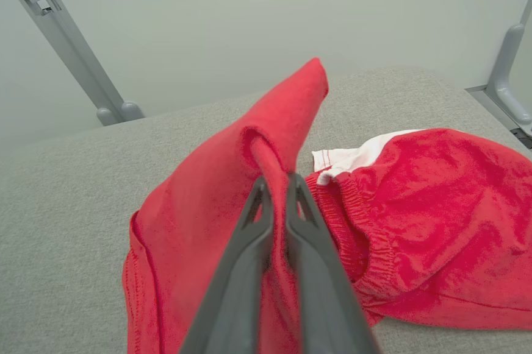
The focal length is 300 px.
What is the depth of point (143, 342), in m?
0.187
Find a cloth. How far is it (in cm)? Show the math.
Position in the image: (432, 196)
Edge pixels: (438, 325), (441, 128)
Span in pixels = √((441 − 438)² + (325 − 128)²) = 197 px
Actual span ≈ 14.9 cm
Distance = focal length × actual span / span in pixels = 300 × 14.9 / 197 = 22.7 cm
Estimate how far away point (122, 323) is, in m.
0.236
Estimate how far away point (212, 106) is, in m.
0.446
